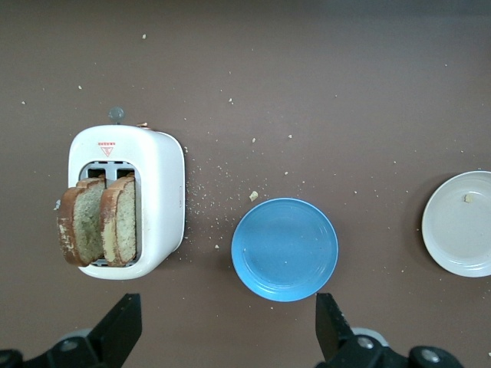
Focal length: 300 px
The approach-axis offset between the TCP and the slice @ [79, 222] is 8 inches.
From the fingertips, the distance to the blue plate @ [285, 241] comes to 16 inches.
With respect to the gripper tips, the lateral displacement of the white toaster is 7 inches left.
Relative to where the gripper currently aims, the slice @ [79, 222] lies 8 inches left and 0 inches up.
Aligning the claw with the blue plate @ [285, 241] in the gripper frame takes 3 inches right and 3 inches down.
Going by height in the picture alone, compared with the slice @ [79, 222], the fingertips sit lower.
